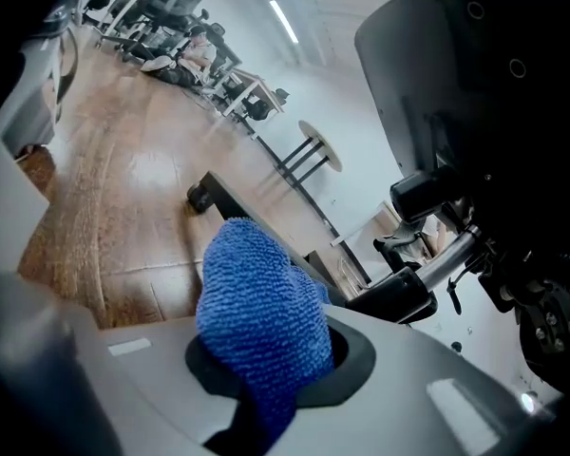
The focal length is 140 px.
Prompt: the depth at the spot at (354,121)?
A. 1405 millimeters
B. 2274 millimeters
Response: B

Prompt: Please identify which of the spot at (170,142) and the spot at (269,131) is nearest the camera.
A. the spot at (170,142)
B. the spot at (269,131)
Response: A

Prompt: Please determine how far apart the spot at (170,142) and the spot at (324,127) are.
A. 11510 millimeters
B. 2885 millimeters
C. 22988 millimeters
D. 5763 millimeters
Response: B

Prompt: Is the spot at (324,127) further back in the scene than the spot at (408,189)?
A. No
B. Yes
Response: B

Prompt: Depth of the spot at (192,118) from the viewer?
A. 680 millimeters
B. 1238 millimeters
Response: A

